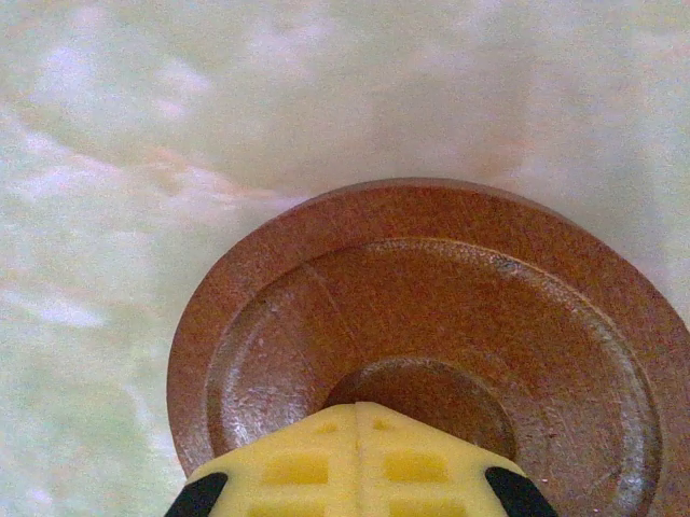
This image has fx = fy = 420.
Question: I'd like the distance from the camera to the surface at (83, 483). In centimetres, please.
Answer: It's roughly 12.4 cm from the lens.

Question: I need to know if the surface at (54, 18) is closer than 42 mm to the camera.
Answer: No

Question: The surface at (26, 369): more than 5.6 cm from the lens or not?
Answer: Yes

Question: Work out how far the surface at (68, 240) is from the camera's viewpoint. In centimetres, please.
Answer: The surface at (68, 240) sits about 10.0 cm away.

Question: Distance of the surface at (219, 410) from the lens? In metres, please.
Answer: About 0.097 m.

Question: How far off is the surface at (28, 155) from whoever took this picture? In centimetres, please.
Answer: 9.5 cm or so.

